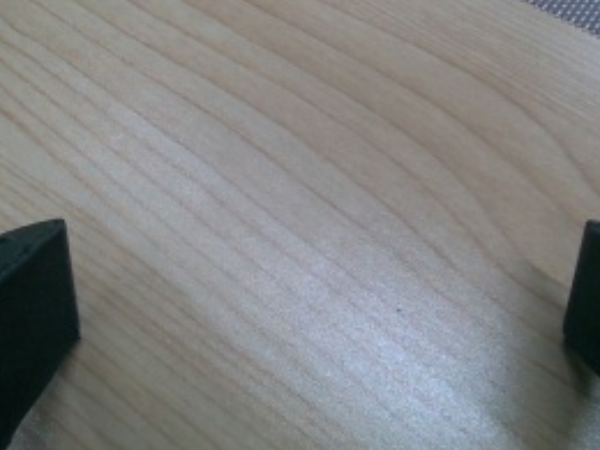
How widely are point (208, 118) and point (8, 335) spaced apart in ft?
0.222

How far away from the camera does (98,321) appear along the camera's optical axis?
0.312ft

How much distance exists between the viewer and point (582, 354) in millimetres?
92

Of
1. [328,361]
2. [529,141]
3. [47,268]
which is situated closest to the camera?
[47,268]

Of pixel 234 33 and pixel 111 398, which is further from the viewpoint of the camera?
pixel 234 33

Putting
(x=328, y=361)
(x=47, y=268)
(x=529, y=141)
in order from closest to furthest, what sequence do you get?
(x=47, y=268), (x=328, y=361), (x=529, y=141)

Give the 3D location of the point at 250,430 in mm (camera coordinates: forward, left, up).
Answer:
(89, 9, -36)

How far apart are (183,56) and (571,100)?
9.5 centimetres

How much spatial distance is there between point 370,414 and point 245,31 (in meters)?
0.096

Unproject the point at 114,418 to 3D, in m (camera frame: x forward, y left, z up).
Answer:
(0.088, 0.033, -0.034)

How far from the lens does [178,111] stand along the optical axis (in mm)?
117

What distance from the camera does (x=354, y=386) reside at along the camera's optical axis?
0.305ft

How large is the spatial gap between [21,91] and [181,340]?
0.244 ft

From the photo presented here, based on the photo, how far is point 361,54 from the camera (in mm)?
126

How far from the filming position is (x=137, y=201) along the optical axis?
0.106 meters

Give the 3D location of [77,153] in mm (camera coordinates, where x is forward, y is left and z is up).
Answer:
(111, 51, 16)

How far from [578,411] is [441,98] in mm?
72

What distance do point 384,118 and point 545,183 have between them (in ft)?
0.125

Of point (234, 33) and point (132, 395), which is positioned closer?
point (132, 395)

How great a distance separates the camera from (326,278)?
101 millimetres

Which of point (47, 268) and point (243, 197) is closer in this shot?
point (47, 268)

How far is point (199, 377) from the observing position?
0.092 metres

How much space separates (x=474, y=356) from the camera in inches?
3.80
